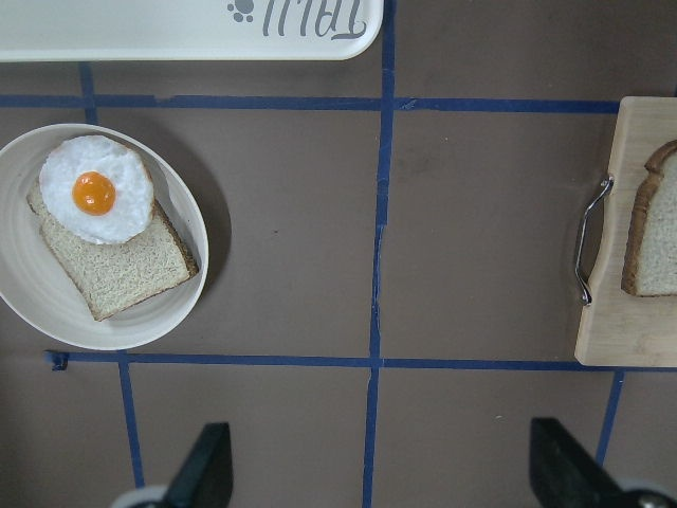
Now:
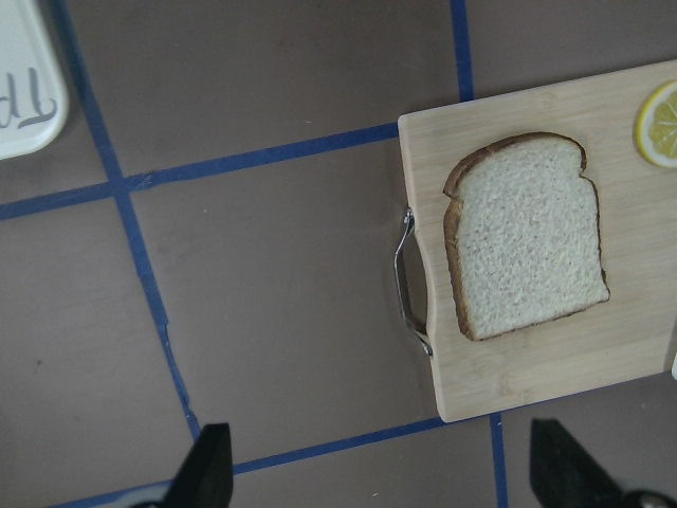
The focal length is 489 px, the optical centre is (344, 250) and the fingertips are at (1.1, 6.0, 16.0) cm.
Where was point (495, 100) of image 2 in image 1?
out of view
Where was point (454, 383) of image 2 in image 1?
[601, 332]
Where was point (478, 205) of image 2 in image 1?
[673, 181]
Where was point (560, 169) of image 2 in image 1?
out of view
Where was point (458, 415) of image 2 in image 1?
[594, 361]
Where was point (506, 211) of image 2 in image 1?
out of view
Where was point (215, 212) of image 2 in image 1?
[453, 141]
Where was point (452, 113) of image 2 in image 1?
[670, 103]
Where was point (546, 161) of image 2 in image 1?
out of view
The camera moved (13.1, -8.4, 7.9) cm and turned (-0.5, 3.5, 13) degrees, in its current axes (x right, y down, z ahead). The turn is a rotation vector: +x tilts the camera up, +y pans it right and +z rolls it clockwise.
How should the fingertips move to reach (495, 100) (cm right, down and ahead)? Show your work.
Match in image 1: out of view, so can't triangulate
Estimated depth ≈ 31.8 cm
Right of the camera = (x - centre x) · depth / focal length = (495 - 344) · 31.8 / 489 = 9.8 cm
Down from the camera = (y - centre y) · depth / focal length = (100 - 250) · 31.8 / 489 = -9.8 cm
From the fingertips = (right, down, depth) - fingertips = (9.8, -9.8, 31.8) - (1.1, 6.0, 16.0) = (8.7, -15.8, 15.8) cm
Between the fingers? no
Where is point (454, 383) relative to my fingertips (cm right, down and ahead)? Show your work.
Match in image 1: (601, 332)
Lens distortion: small
With the camera's turn undone = (601, 332) rotated by (0.5, -3.5, -13) degrees = (575, 271)
Shift in x = 575 - 454 = 121 px
Pixels from centre = 575 - 344 = 231 px
Depth = (focal length · move right - pixels from centre · move ahead) / shift = (489 · 13.1 - 231 · 7.9) / 121 = (6405.9 - 1824.9) / 121 = 4581 / 121 = 37.9 cm
Right of the camera = (x - centre x) · depth / focal length = (454 - 344) · 37.9 / 489 = 8.5 cm
Down from the camera = (y - centre y) · depth / focal length = (383 - 250) · 37.9 / 489 = 10.3 cm
From the fingertips = (right, down, depth) - fingertips = (8.5, 10.3, 37.9) - (1.1, 6.0, 16.0) = (7.4, 4.3, 21.9) cm
Between the fingers? no
